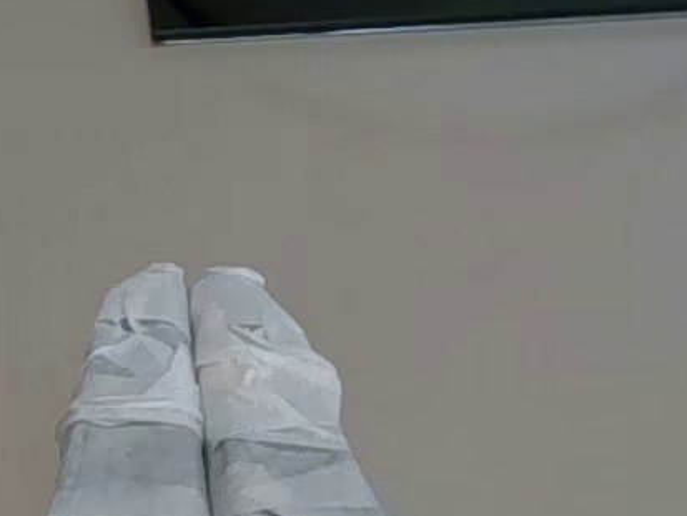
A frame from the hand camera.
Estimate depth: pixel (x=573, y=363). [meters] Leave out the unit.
0.308
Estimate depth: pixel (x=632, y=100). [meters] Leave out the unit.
0.389
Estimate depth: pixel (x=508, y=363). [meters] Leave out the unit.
0.306
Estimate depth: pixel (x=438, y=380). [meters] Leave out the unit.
0.298
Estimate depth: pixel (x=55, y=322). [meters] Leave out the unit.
0.294
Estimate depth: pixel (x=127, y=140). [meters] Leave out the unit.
0.350
